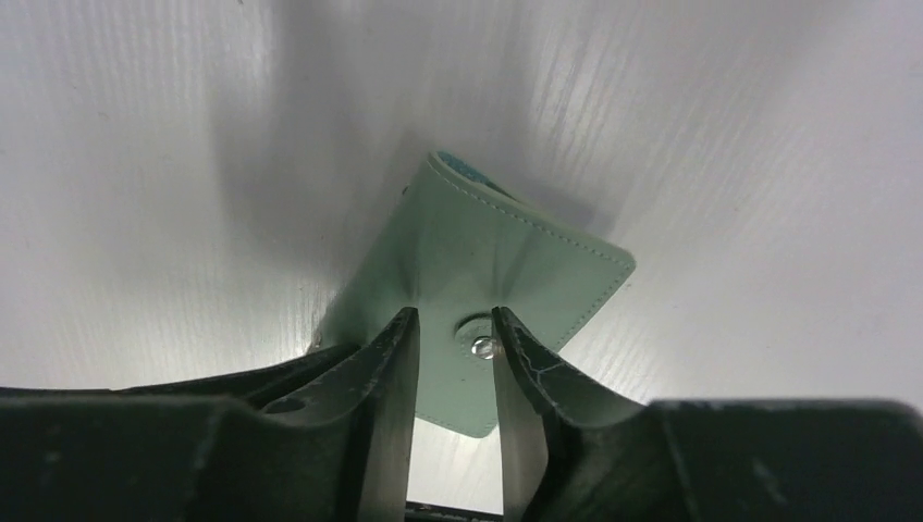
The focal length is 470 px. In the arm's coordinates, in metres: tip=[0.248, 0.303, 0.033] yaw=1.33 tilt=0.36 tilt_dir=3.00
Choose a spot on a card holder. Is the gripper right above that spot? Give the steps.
Card holder: at (512, 250)
Spot straight below the gripper: (455, 299)
Error right in the image ≈ 0.018 m
Error up in the image ≈ 0.020 m
Image right, in the arm's axes = (cos(yaw), sin(yaw)) = (cos(1.33), sin(1.33)) = (0.238, 0.971)
Image up, in the arm's axes = (-sin(yaw), cos(yaw)) = (-0.971, 0.238)
Move = error right × image right + error up × image up = 0.018 × (0.238, 0.971) + 0.020 × (-0.971, 0.238) = (-0.015, 0.022) m
Goal = tip + move = (0.248, 0.303) + (-0.015, 0.022) = (0.233, 0.325) m
Distance to move = √((-0.015)² + 0.022²) = 0.027 m
Lined up (within 0.02 m)? 0.027 ≥ 0.02, so no
